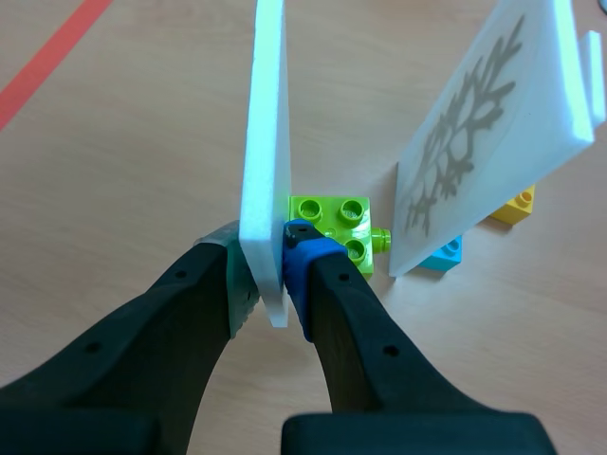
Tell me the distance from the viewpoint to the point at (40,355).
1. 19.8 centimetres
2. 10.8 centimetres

1

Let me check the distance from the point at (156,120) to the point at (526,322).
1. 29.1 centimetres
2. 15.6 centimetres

1

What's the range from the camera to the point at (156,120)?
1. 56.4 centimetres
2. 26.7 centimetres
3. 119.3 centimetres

2

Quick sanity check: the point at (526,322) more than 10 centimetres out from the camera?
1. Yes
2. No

1

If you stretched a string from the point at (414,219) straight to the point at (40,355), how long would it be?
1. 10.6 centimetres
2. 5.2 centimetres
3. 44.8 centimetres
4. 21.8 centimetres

4

